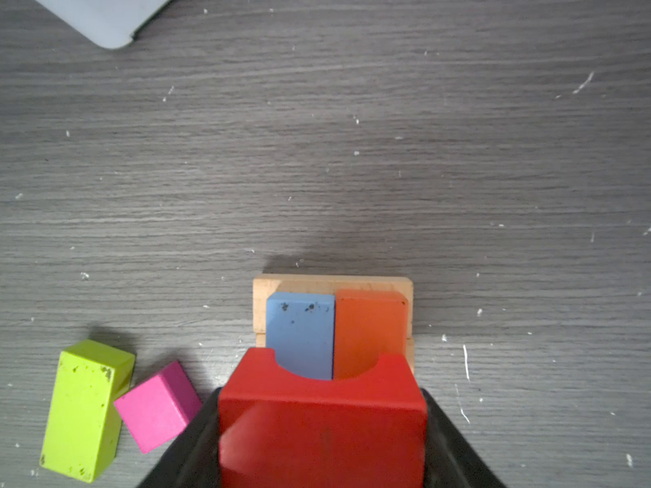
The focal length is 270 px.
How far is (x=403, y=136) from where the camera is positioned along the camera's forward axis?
13.1 cm

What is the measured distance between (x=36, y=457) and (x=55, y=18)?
0.228 m

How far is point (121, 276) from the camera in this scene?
5.86 inches

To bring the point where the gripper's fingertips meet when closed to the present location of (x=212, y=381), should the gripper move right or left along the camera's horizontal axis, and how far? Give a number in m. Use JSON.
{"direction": "left", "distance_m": 0.062}

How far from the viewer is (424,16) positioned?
0.126m

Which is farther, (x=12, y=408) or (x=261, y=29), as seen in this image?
(x=12, y=408)

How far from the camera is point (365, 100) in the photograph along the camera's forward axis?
13.1 cm

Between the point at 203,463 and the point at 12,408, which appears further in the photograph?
the point at 12,408

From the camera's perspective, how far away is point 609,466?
13.2 cm

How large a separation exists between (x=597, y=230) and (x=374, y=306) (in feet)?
0.374

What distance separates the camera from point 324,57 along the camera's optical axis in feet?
0.432

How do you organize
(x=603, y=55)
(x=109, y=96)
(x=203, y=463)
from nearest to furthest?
(x=203, y=463)
(x=603, y=55)
(x=109, y=96)

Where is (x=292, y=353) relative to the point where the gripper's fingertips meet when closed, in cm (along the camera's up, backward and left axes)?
(0.8, -2.0, 1.5)

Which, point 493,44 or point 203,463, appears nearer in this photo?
point 203,463

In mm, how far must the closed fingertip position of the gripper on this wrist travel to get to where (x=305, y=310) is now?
32

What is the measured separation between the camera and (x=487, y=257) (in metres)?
0.131

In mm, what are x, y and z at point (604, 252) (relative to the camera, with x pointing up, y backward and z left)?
(-4, -126, -133)

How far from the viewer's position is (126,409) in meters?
0.139

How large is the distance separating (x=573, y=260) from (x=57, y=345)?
0.273m

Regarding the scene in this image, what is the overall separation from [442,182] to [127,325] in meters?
0.178

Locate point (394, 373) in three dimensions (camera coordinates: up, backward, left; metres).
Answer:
(-0.040, -0.089, -0.023)

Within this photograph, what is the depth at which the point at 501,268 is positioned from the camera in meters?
0.131

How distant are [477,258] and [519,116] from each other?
0.065 m

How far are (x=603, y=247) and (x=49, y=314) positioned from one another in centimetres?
28.7

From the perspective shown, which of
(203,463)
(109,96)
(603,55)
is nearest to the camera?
(203,463)

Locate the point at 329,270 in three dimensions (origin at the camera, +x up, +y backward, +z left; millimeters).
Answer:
(-12, -138, -2)

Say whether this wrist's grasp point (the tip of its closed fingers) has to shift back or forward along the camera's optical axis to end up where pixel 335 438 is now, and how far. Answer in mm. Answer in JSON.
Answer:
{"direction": "back", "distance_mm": 20}
